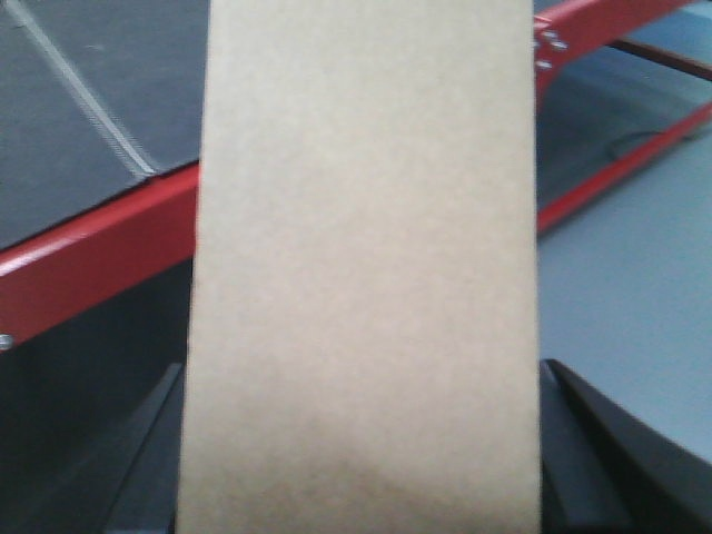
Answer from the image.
* **the box at (362, 223) observed depth (cm):** 8.3
* **the spot at pixel (268, 159) z-depth (cm):** 8.4
* **distance the box at (362, 223) to the spot at pixel (325, 21) (cm):** 3.3
